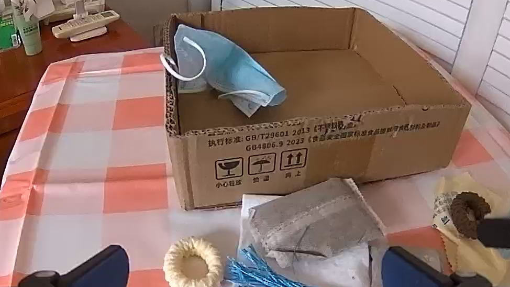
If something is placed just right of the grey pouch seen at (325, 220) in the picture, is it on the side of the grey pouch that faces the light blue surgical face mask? no
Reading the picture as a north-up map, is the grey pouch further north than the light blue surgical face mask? no
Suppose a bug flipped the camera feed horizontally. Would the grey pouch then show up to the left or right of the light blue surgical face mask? left
